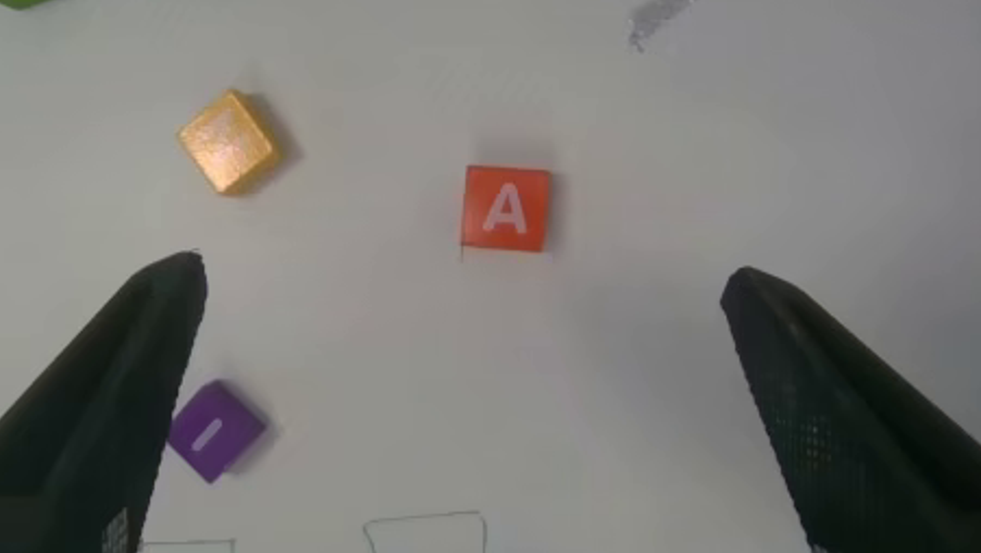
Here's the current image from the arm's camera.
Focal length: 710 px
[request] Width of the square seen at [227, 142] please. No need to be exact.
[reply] 3cm.
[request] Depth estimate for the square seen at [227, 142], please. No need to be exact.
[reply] 27cm.
